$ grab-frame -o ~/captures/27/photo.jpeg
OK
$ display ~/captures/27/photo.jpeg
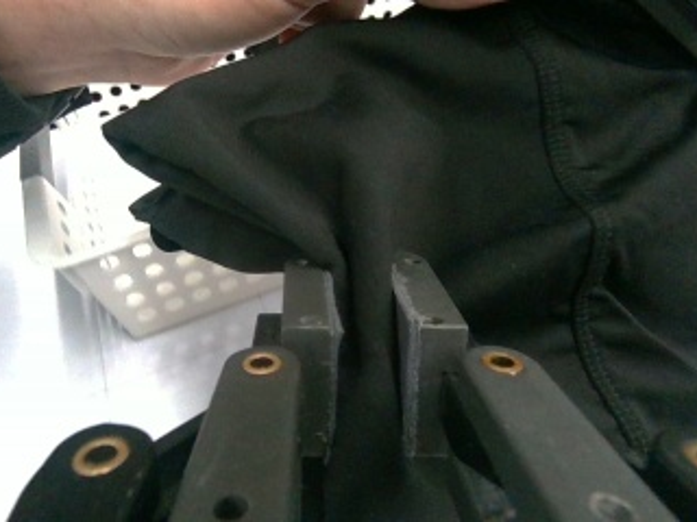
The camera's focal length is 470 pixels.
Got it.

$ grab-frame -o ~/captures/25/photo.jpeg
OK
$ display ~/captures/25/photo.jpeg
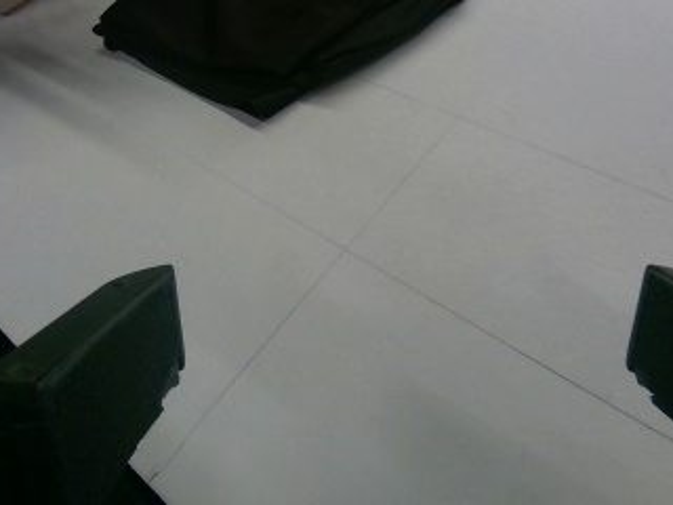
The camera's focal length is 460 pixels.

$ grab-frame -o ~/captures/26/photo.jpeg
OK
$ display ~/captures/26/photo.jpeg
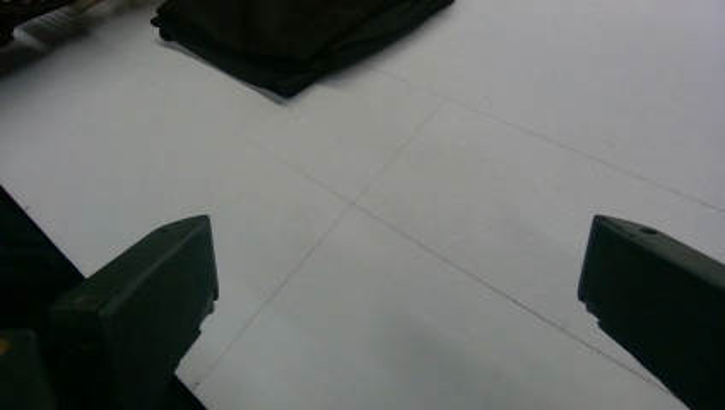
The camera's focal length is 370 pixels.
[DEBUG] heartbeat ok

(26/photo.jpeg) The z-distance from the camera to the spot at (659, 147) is 19 cm.
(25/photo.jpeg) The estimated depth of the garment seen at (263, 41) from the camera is 25 cm.
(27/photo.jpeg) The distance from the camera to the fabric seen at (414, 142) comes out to 11 cm.
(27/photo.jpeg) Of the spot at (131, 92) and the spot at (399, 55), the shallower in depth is the spot at (399, 55).
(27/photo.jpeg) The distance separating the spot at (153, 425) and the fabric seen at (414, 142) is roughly 19 cm.
